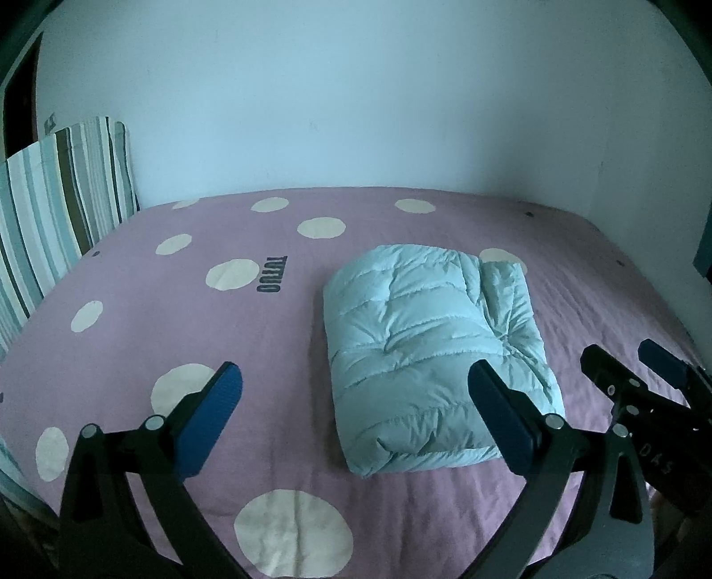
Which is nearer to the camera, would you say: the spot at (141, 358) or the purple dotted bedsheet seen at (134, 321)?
the spot at (141, 358)
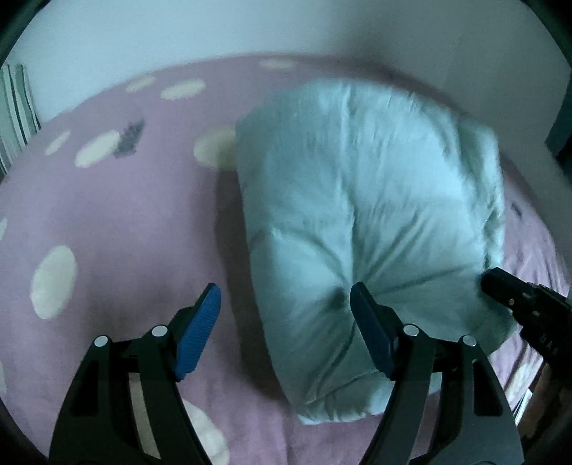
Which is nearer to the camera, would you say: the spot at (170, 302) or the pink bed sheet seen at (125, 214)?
the spot at (170, 302)
